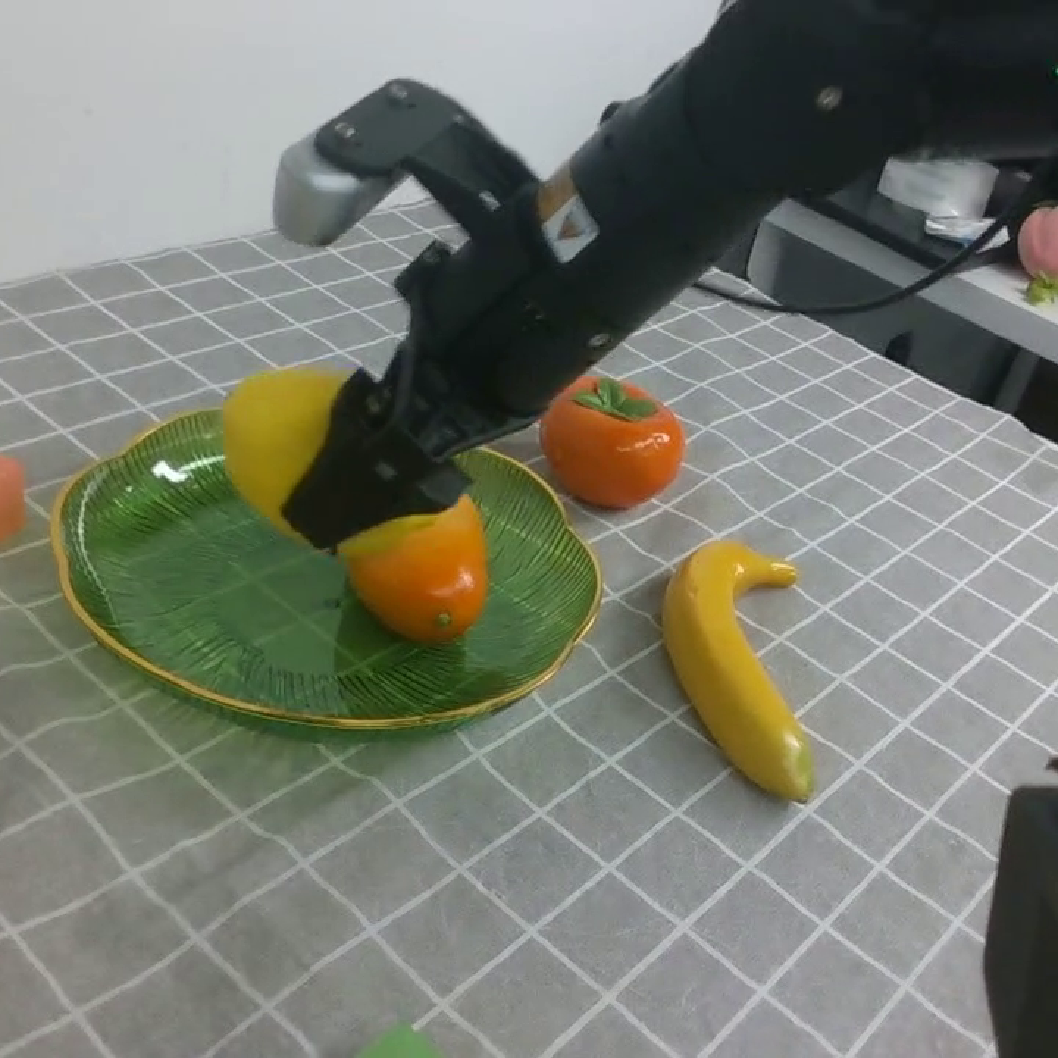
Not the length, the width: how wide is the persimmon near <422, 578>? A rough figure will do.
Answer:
Approximately 61 millimetres.
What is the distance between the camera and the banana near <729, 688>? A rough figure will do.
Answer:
Approximately 616 millimetres.
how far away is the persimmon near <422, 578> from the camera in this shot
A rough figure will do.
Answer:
Approximately 587 millimetres.
